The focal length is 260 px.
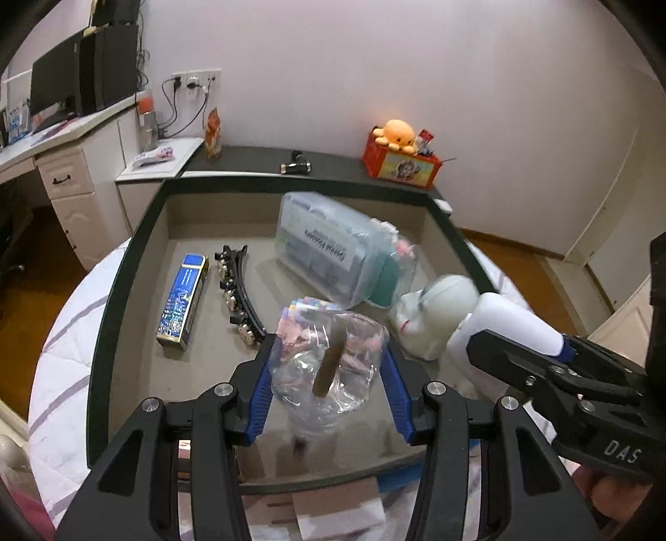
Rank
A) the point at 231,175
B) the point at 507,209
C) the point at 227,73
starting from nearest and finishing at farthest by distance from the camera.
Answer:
the point at 231,175, the point at 227,73, the point at 507,209

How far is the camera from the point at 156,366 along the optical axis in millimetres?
142

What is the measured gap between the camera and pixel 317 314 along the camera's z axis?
113 mm

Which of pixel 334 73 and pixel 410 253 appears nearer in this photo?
pixel 410 253

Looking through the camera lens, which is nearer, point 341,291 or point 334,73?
point 341,291

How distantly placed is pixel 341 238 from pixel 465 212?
5.634 ft

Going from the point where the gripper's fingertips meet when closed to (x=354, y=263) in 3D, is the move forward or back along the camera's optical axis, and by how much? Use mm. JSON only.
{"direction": "forward", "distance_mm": 39}

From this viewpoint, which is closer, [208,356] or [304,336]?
[304,336]

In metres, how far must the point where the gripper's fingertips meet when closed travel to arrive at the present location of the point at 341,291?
0.06

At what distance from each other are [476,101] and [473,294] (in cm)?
141.1

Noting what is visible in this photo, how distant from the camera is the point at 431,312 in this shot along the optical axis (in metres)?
0.15

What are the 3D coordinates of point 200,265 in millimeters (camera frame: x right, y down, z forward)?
(-102, -7, 188)

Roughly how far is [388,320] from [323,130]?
1.15 metres

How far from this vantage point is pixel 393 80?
90.5 cm

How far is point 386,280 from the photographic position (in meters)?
0.19

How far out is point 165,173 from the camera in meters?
0.77

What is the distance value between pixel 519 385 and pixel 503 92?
1600 millimetres

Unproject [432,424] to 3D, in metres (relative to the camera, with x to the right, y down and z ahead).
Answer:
(0.032, 0.045, 0.063)

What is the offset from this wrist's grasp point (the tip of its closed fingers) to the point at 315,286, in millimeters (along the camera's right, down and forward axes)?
(-9, -25, 69)

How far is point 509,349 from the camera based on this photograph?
8.8 centimetres

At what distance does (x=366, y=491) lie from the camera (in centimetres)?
10.6

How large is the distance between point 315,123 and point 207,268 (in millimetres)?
1107

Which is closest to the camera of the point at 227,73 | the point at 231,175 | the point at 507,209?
the point at 231,175

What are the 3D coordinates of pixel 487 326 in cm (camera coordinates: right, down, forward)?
(7.6, 2.5, 10.3)

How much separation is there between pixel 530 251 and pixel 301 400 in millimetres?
2700

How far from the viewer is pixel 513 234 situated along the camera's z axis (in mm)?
1740

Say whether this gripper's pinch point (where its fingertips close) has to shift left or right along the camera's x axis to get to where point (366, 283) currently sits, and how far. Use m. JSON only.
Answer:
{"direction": "right", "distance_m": 0.029}
